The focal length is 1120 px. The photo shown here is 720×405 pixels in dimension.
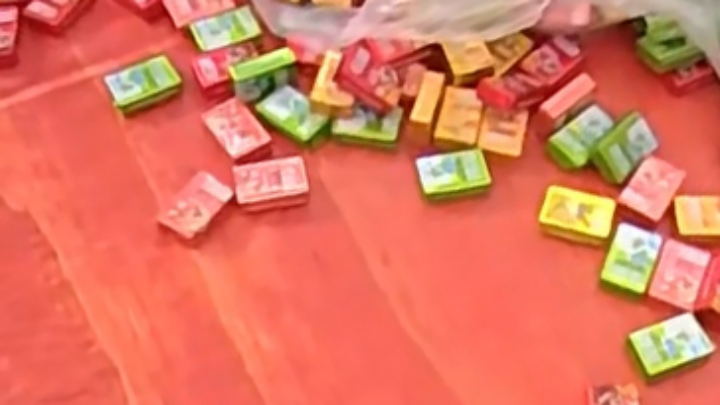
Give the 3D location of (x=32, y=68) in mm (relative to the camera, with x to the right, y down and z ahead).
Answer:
(-127, -53, 448)

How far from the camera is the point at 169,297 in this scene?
0.396 m

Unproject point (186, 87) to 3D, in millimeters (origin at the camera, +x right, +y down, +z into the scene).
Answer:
(-66, -44, 438)

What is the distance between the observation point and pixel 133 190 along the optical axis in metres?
0.415

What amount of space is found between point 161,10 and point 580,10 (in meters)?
0.168

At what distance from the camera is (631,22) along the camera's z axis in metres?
0.437

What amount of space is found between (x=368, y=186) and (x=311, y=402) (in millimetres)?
87

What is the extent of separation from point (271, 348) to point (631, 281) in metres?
0.127

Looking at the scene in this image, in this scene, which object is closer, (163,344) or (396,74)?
(163,344)

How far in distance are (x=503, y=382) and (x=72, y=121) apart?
0.191 m

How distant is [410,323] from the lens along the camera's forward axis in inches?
15.45

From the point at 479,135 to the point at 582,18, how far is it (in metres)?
0.063

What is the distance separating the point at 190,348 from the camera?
38.5 cm

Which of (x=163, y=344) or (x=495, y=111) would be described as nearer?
(x=163, y=344)

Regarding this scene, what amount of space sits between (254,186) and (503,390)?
11.6 cm

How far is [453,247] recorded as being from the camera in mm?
407

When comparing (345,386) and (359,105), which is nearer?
(345,386)

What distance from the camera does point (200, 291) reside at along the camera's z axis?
39.9 centimetres

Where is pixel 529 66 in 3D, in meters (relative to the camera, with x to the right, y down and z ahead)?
(0.067, -0.054, 0.439)

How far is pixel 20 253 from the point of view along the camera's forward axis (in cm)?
40.5

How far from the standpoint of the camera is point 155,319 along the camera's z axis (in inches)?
15.34
